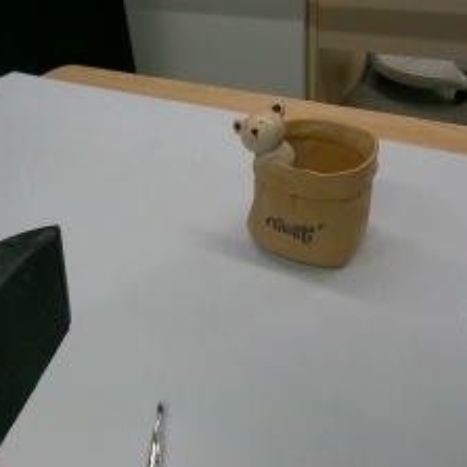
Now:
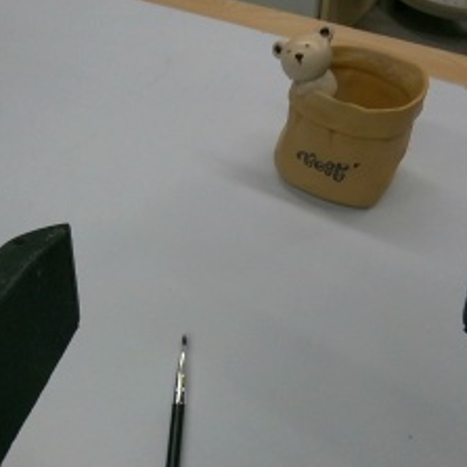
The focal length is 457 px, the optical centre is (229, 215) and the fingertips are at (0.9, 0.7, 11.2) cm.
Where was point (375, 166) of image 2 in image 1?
[339, 226]
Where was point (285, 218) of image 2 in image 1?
[262, 282]
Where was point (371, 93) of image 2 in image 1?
[334, 159]
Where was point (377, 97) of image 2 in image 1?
[337, 162]
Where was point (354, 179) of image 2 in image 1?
[321, 239]
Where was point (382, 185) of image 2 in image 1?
[351, 244]
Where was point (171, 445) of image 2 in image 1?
out of view
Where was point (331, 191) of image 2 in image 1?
[303, 253]
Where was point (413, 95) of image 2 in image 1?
[366, 158]
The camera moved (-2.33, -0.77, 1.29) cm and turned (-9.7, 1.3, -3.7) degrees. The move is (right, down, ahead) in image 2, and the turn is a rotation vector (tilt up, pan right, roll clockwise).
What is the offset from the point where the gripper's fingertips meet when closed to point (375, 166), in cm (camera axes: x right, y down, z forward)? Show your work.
Match in image 1: (339, 226)
Lens distortion: small
With the camera's turn undone = (339, 226) rotated by (9.7, -1.3, 3.7) degrees = (331, 155)
Disparity in x = 331 − 375 = -44 px
Pixels from centre = 331 − 229 = 102 px
Depth = (focal length × move right − pixels from centre × move ahead) / disparity = (457 × (-2.33) − 102 × 1.29) / (-44) = (-1064.81 − 131.58) / (-44) = -1196.39 / (-44) = 27.2 cm
Right of the camera = (x − centre x) × depth / focal length = (375 − 229) × 27.2 / 457 = 8.7 cm
Down from the camera = (y − centre y) × depth / focal length = (166 − 215) × 27.2 / 457 = -2.9 cm
From the fingertips = (right, down, depth) − fingertips = (8.7, -2.9, 27.2) − (0.9, 0.7, 11.2) = (7.8, -3.6, 16.0) cm
Is that point where the fingertips would close? no
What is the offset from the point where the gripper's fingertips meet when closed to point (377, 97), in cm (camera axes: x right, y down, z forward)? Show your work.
Match in image 1: (337, 162)
Lens distortion: small
With the camera's turn undone = (337, 162) rotated by (9.7, -1.3, 3.7) degrees = (335, 89)
Disparity in x = 335 − 377 = -42 px
Pixels from centre = 335 − 229 = 106 px
Depth = (focal length × move right − pixels from centre × move ahead) / disparity = (457 × (-2.33) − 106 × 1.29) / (-42) = (-1064.81 − 136.74) / (-42) = -1201.55 / (-42) = 28.6 cm
Right of the camera = (x − centre x) × depth / focal length = (377 − 229) × 28.6 / 457 = 9.3 cm
Down from the camera = (y − centre y) × depth / focal length = (97 − 215) × 28.6 / 457 = -7.4 cm
From the fingertips = (right, down, depth) − fingertips = (9.3, -7.4, 28.6) − (0.9, 0.7, 11.2) = (8.4, -8.1, 17.4) cm
Is that point where the fingertips would close? no
